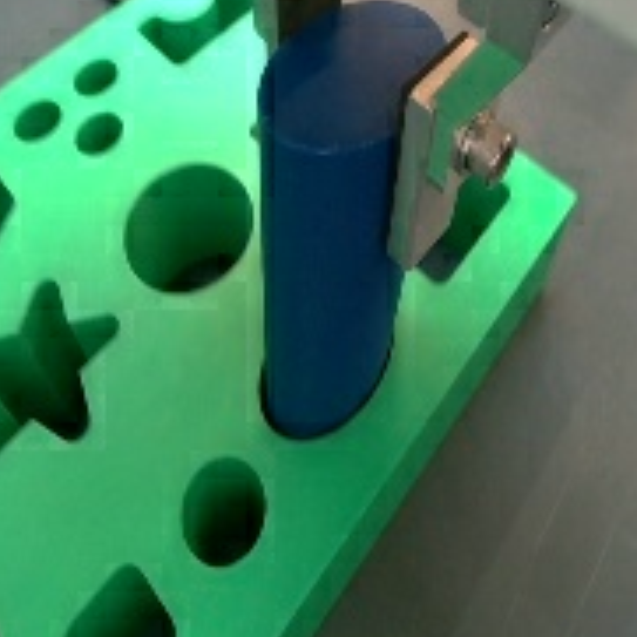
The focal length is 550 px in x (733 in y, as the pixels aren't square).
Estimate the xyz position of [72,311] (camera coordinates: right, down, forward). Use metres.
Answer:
(-0.092, -0.002, 0.206)

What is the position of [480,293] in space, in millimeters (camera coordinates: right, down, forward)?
(61, -7, 207)

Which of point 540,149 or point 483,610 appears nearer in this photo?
point 483,610

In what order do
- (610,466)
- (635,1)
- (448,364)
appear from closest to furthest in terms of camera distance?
1. (635,1)
2. (448,364)
3. (610,466)

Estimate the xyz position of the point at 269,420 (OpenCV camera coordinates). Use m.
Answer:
(-0.017, 0.026, 0.193)

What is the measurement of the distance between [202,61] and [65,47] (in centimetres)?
7.1

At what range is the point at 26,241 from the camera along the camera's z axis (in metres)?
0.220

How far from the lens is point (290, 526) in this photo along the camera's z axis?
0.564ft

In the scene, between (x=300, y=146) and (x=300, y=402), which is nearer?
(x=300, y=146)

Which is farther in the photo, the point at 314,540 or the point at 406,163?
the point at 314,540

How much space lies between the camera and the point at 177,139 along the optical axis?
24.3 cm

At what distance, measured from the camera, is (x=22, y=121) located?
25.4 centimetres

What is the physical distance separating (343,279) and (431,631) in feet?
0.392

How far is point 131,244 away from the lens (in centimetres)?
23.0

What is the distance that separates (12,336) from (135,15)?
0.482ft

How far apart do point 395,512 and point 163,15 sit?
217mm

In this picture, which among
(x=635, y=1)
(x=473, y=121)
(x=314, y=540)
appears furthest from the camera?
(x=314, y=540)

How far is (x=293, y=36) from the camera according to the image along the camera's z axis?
0.428 feet

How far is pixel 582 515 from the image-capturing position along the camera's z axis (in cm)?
22.0

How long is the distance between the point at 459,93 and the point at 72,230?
0.173 meters

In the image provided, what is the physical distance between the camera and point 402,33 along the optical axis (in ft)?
0.437

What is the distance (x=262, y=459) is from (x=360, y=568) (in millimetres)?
60

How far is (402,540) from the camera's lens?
218mm
